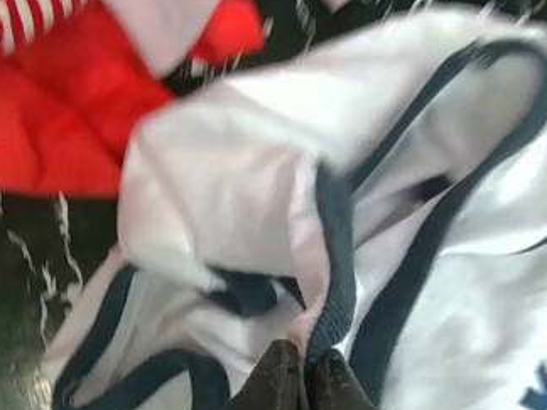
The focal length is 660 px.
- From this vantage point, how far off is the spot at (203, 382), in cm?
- 24.6 cm.
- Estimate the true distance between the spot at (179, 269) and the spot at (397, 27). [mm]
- 147 mm.
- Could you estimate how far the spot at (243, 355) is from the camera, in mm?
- 248 mm.
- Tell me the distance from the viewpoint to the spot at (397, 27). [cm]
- 29.8 cm.
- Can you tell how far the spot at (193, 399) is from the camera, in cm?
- 24.8 cm.
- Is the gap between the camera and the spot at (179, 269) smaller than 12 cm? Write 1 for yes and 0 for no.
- 0
